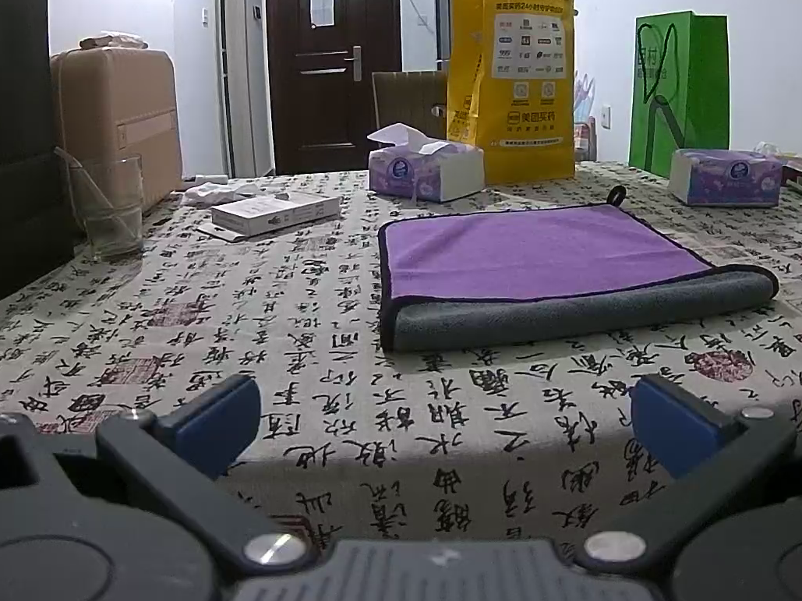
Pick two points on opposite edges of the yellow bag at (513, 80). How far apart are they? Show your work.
Actual size ~ 19.2 cm
Edges: (448, 80), (573, 80)
Size in the image = 573 - 448 = 125 px
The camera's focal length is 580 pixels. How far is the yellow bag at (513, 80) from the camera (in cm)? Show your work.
Distance = focal length * actual size / size in the image = 580 * 19.2 / 125 = 89.1 cm
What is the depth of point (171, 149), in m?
0.825
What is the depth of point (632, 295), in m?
0.388
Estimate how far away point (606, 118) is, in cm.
224.7
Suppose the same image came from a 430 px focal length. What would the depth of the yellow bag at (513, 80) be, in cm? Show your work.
Distance = focal length * actual size / size in the image = 430 * 19.2 / 125 = 66.0 cm
